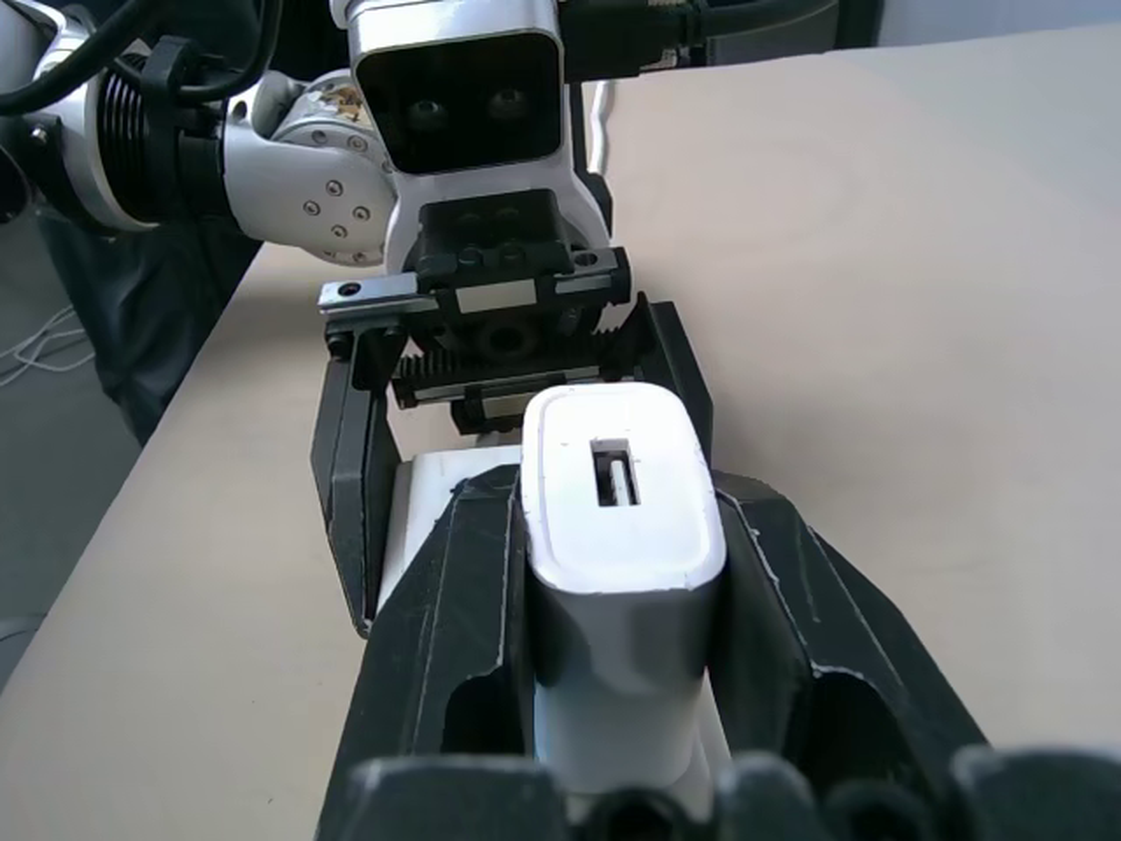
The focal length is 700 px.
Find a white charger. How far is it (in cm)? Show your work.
Position in the image: (620, 512)
Endpoints: (535, 592), (715, 581)
Span in pixels = sqrt((715 - 535)**2 + (592 - 581)**2) = 180 px
Real span ~ 1.9 cm
Depth = focal length * real span / span in pixels = 700 * 1.9 / 180 = 7.4 cm
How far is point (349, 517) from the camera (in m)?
0.126
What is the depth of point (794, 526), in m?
0.075
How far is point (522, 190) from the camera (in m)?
0.156
